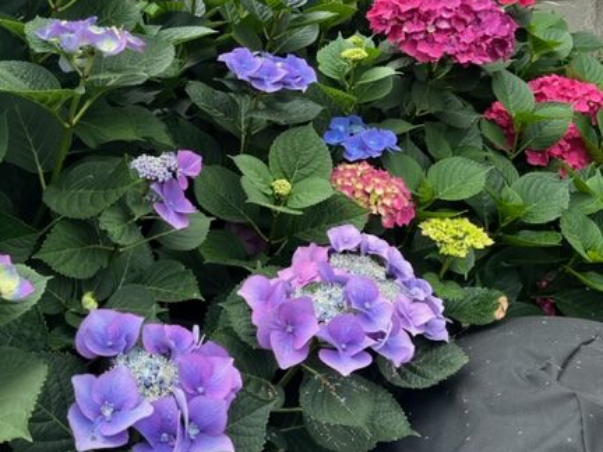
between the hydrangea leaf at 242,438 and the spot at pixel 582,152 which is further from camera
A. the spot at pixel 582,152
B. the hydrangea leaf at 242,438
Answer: A
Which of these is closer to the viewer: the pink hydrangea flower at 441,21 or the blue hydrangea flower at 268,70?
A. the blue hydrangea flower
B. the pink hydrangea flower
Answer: A
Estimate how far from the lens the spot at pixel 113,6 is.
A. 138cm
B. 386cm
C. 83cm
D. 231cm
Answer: A
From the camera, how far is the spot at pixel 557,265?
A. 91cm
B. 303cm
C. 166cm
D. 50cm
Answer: C
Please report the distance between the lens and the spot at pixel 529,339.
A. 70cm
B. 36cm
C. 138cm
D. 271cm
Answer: C
